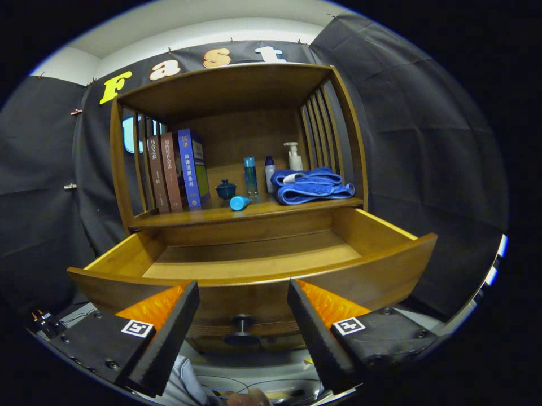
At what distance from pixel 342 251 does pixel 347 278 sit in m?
0.224

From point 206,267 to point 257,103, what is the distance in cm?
63.7

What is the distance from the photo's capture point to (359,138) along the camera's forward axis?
357 mm

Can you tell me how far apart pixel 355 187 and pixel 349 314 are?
0.354 metres

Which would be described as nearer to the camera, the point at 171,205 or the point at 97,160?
the point at 171,205

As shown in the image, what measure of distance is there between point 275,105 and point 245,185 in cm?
38.4

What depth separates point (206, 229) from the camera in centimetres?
46.6

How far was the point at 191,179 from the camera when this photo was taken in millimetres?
481

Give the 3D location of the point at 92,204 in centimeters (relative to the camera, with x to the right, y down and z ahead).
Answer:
(-124.5, -0.3, 84.7)

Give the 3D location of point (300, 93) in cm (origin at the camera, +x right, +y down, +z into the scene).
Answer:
(11.9, -43.0, 52.8)

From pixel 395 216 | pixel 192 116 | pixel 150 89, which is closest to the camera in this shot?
pixel 150 89

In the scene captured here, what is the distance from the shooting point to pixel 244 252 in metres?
0.428

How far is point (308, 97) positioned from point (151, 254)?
0.765 metres

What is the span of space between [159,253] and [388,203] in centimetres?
101.3

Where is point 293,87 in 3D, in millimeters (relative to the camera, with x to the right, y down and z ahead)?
(90, -421, 478)

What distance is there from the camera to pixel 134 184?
0.864 meters

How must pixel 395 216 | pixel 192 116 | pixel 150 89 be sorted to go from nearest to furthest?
pixel 150 89 < pixel 192 116 < pixel 395 216

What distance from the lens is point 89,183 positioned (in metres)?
0.820

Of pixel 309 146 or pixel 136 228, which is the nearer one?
pixel 136 228

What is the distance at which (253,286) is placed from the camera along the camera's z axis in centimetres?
16.5

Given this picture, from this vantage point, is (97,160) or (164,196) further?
(97,160)

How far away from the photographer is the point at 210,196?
65.4 cm

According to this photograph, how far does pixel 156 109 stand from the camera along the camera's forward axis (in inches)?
17.90
